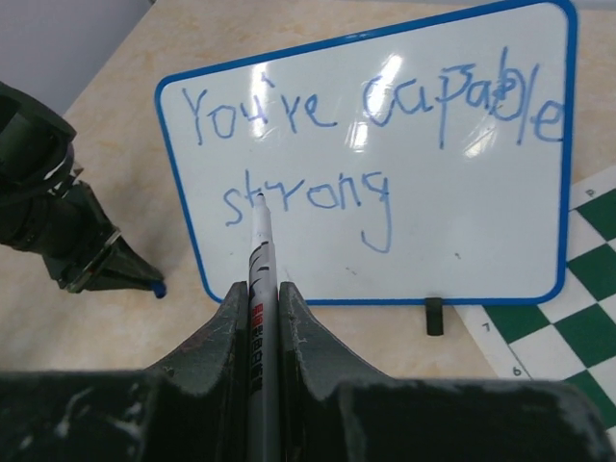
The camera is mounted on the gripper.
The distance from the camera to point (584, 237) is 0.35 metres.
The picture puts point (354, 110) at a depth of 0.31 metres.
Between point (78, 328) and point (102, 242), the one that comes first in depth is point (102, 242).
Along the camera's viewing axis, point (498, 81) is 0.28 metres out.
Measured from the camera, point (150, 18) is 0.73 metres away.
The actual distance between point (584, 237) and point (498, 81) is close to 0.16 metres.
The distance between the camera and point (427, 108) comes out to 0.29 metres.
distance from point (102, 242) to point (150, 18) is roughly 0.54 metres
